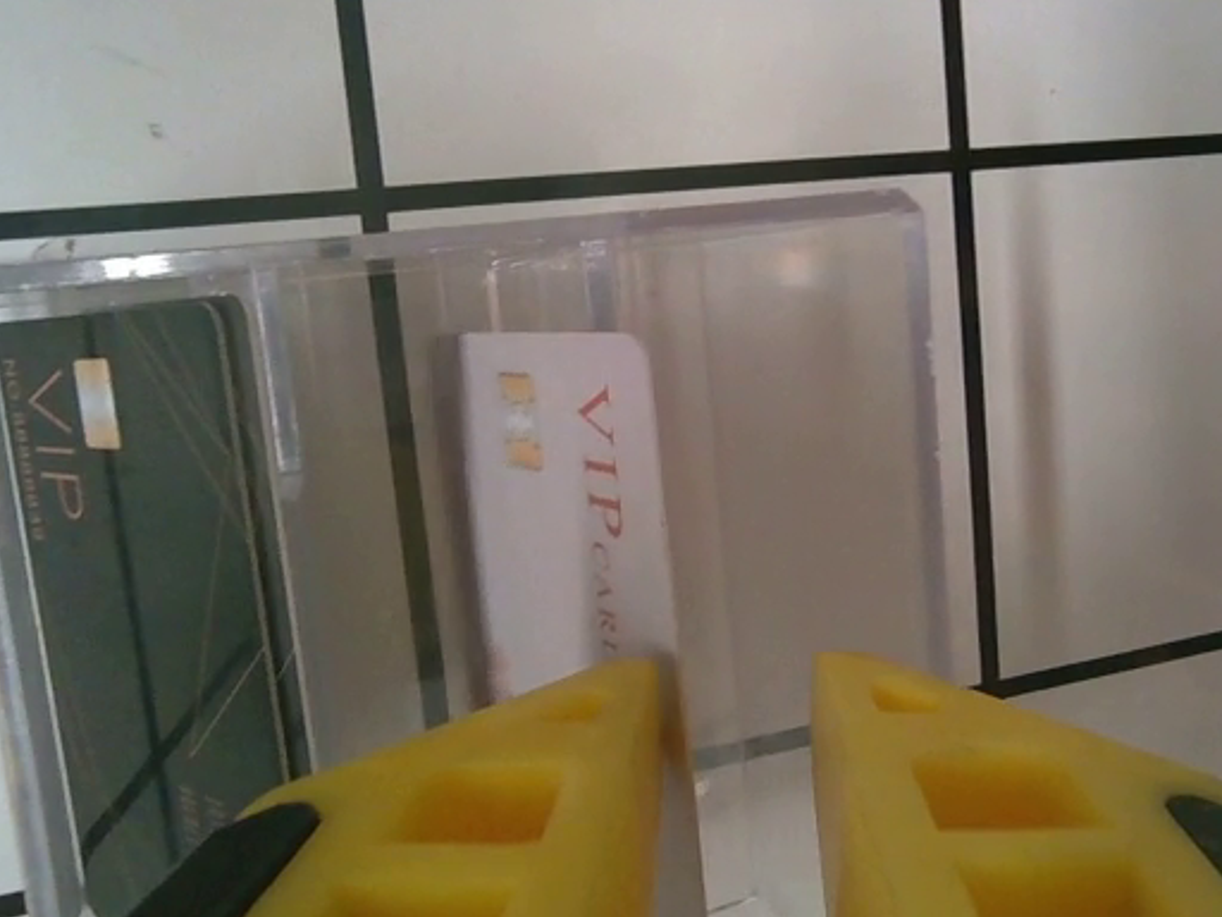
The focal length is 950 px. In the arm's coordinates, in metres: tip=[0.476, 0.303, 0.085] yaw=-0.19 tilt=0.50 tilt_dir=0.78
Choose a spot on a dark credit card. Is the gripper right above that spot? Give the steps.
Dark credit card: pixel (130, 404)
Spot straight below the gripper: (611, 543)
Error right in the picture ≈ -0.062 m
Error up in the picture ≈ 0.030 m
Picture right, in the arm's axes = (cos(yaw), sin(yaw)) = (cos(-0.19), sin(-0.19)) = (0.982, -0.189)
Picture up, in the arm's axes = (-sin(yaw), cos(yaw)) = (0.189, 0.982)
Move = error right · picture right + error up · picture up = -0.062 · (0.982, -0.189) + 0.030 · (0.189, 0.982) = (-0.055, 0.041) m
Target = tip + move = (0.476, 0.303) + (-0.055, 0.041) = (0.421, 0.344) m
Distance to move = √((-0.055)² + 0.041²) = 0.069 m
Lined up (within 0.02 m)? 0.069 ≥ 0.02, so no
